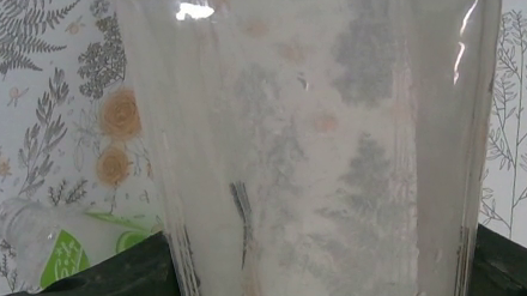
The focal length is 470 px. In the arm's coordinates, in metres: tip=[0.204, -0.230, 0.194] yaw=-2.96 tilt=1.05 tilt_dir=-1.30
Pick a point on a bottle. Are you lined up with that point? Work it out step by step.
Bottle: pixel (55, 242)
Where the gripper would land if it went straight down: (379, 211)
Offset right in the picture ≈ -0.205 m
Offset up in the picture ≈ -0.021 m
Picture right, in the arm's axes = (cos(yaw), sin(yaw)) = (cos(-2.96), sin(-2.96)) = (-0.984, -0.181)
Picture up, in the arm's axes = (-sin(yaw), cos(yaw)) = (0.181, -0.984)
Move = offset right * picture right + offset up * picture up = -0.205 * (-0.984, -0.181) + (-0.021) * (0.181, -0.984) = (0.198, 0.058) m
Goal = tip + move = (0.204, -0.230) + (0.198, 0.058) = (0.402, -0.172) m
Length of the move = sqrt(0.198^2 + 0.058^2) = 0.206 m
Lined up (within 0.02 m)? 0.206 >= 0.02, so no
